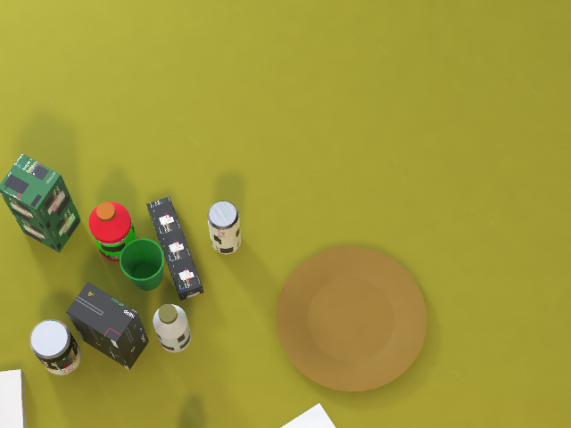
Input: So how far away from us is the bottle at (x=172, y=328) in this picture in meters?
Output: 1.88 metres
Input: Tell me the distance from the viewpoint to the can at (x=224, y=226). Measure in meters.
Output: 1.93 metres
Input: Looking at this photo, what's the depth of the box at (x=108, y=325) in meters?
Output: 1.82 metres
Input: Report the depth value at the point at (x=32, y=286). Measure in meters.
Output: 2.03 metres
